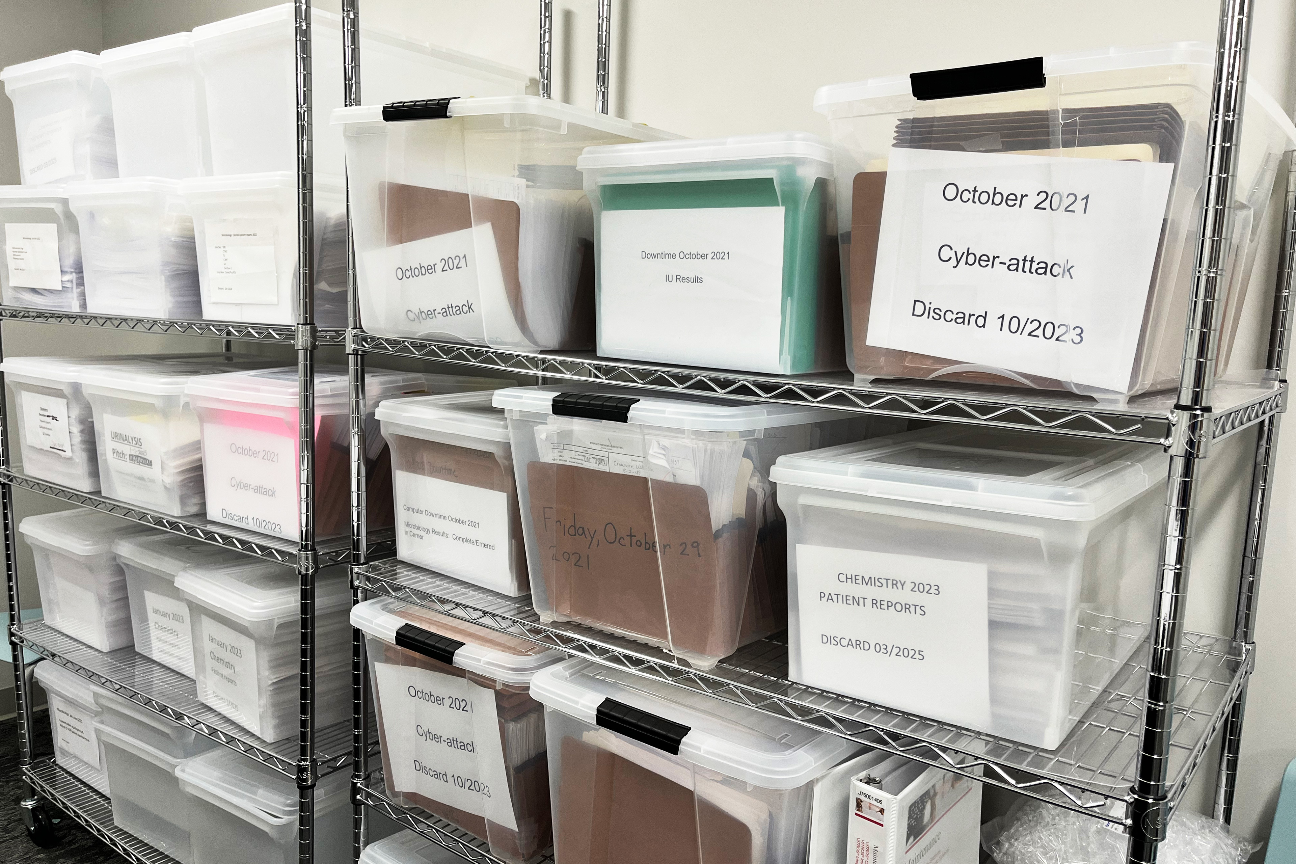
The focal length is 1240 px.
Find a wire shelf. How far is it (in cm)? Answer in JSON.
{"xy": [870, 395], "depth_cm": 137.7}
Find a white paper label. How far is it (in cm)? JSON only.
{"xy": [1019, 262], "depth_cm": 126.5}
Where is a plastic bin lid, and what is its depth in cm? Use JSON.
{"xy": [984, 470], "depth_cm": 138.8}
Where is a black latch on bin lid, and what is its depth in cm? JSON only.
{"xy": [979, 79], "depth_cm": 125.5}
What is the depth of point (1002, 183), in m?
1.267
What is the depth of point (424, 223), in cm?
172.7
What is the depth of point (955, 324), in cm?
130.9
